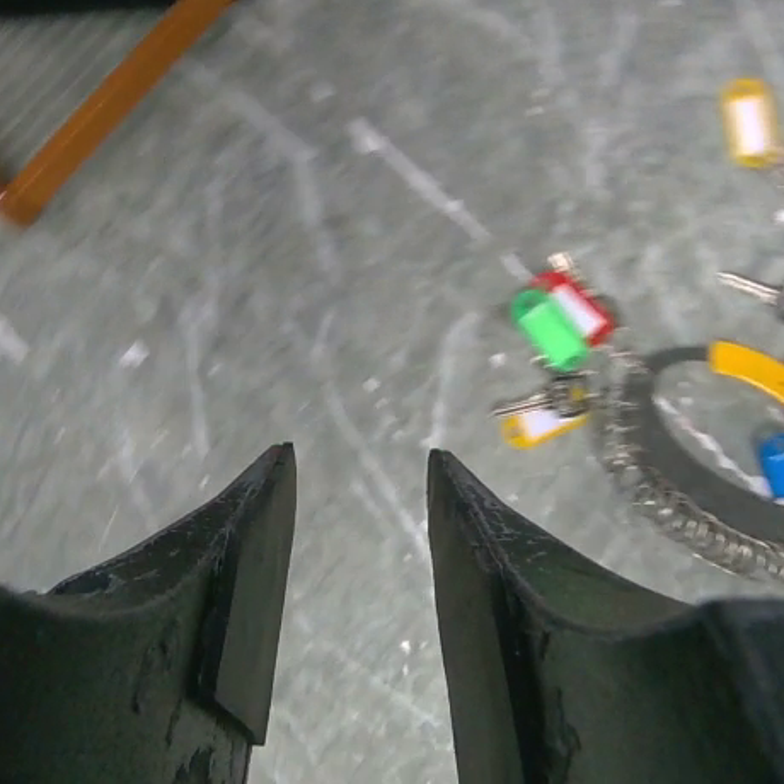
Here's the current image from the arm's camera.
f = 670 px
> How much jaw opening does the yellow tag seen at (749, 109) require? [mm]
27 mm.
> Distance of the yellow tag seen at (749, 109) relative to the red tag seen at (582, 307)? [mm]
138 mm.
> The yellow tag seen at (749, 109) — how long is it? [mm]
48 mm.
